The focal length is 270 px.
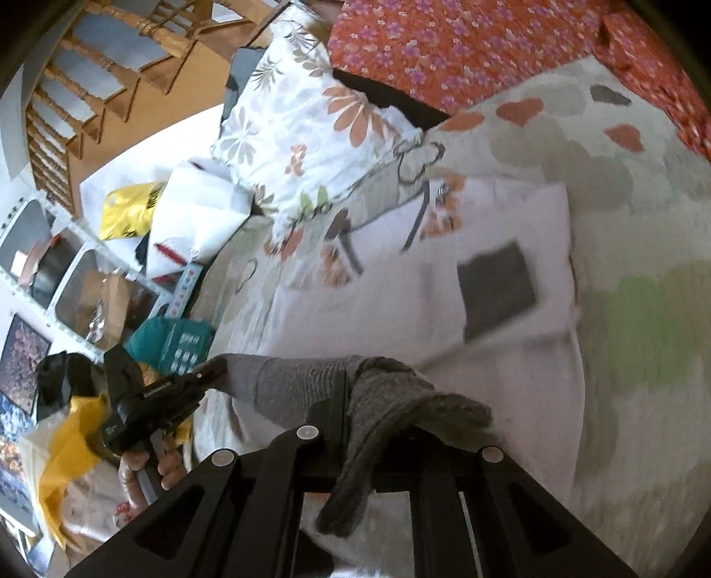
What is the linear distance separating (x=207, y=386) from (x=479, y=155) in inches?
18.88

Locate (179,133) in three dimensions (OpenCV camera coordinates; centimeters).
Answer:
(-63.1, -63.8, 71.1)

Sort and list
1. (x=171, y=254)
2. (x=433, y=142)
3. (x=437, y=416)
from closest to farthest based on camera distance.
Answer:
(x=437, y=416)
(x=433, y=142)
(x=171, y=254)

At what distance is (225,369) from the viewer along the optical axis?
300 mm

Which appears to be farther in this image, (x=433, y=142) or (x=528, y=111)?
(x=433, y=142)

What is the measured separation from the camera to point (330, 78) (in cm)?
39.4

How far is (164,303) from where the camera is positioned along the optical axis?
962mm

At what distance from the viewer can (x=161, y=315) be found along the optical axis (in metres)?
0.939

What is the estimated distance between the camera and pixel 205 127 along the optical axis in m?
0.694

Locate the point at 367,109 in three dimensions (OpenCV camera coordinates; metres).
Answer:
(0.032, -0.383, 0.433)

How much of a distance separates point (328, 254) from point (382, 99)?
0.353 metres

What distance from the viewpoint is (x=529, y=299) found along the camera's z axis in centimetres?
18.4

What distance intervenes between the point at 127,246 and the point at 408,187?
1080 mm

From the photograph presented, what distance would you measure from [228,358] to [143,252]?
0.766 metres

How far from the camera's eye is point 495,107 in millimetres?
329

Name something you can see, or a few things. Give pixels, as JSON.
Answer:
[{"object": "grey knit", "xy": [391, 401]}]

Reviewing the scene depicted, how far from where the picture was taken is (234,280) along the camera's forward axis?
793 millimetres

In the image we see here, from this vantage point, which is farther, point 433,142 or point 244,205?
point 244,205
